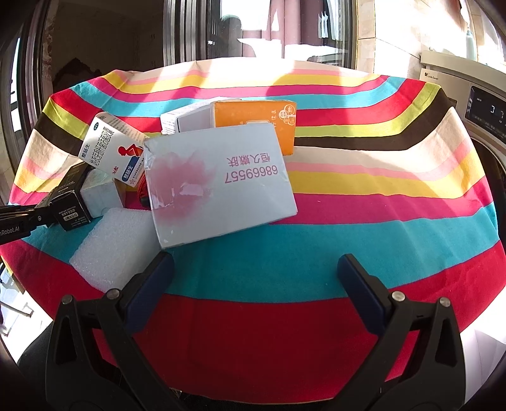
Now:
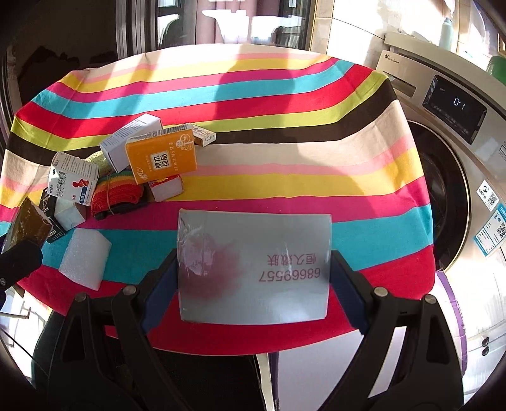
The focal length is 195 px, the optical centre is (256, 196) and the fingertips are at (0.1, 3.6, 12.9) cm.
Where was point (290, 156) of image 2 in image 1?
[369, 161]
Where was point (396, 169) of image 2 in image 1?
[461, 173]
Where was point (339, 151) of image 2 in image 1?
[409, 159]
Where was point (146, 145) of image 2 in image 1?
[243, 106]
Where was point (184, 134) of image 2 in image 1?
[289, 105]
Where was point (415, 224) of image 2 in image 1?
[485, 222]
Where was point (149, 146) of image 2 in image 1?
[246, 109]
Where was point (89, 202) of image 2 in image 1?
[137, 180]
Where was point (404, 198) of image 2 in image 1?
[471, 200]
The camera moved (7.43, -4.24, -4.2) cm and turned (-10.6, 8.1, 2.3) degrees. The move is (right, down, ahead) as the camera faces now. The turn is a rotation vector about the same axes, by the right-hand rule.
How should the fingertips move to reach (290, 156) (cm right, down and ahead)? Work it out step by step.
In image 1: (369, 161)
Lens distortion: too large to triangulate
Estimated depth ≈ 29.6 cm
Right of the camera ≈ 5.3 cm
Down from the camera ≈ -6.2 cm
From the fingertips = (right, down, depth) − fingertips = (5.3, -6.2, 29.6) − (0.1, 3.6, 12.9) = (5.2, -9.8, 16.7) cm
Between the fingers? no
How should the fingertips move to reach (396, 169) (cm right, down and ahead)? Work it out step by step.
In image 1: (461, 173)
Lens distortion: too large to triangulate
Estimated depth ≈ 24.6 cm
Right of the camera ≈ 21.9 cm
Down from the camera ≈ -4.2 cm
From the fingertips = (right, down, depth) − fingertips = (21.9, -4.2, 24.6) − (0.1, 3.6, 12.9) = (21.8, -7.8, 11.7) cm
Between the fingers? no
